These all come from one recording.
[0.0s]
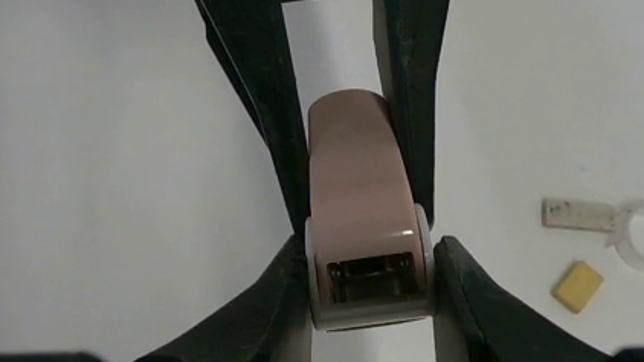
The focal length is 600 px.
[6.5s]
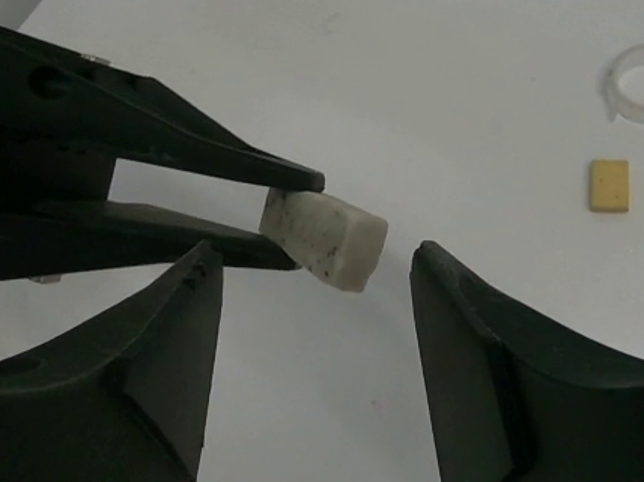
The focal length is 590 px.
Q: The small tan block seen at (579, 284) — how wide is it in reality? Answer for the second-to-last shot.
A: 25mm
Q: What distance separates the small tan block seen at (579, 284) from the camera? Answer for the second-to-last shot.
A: 427mm
